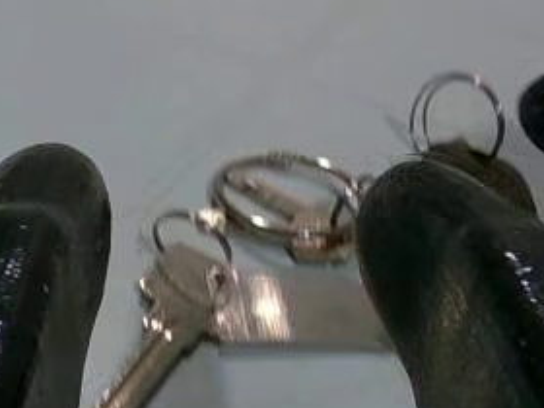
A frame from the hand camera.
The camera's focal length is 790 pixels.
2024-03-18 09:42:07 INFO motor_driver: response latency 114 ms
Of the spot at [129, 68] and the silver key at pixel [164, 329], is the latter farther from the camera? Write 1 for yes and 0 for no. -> 0
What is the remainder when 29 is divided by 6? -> The remainder is 5
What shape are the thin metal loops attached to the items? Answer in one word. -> Round
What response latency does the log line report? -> The log line reports a response latency of 114 ms.
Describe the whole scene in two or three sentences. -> A few metal keys and split rings lie on a plain, pale grey surface. Dark, shiny gripper fingers reach in from the bottom and sides, partly covering some of the items. The picture is somewhat blurry.
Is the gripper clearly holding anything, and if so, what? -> Nothing clearly held
